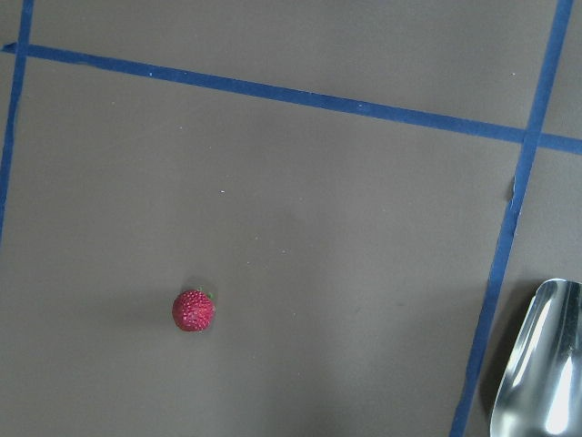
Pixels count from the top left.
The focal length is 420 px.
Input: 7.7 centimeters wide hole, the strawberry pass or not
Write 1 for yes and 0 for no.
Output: 1
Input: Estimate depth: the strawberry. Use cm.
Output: 31.2
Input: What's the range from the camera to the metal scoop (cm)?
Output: 29.3
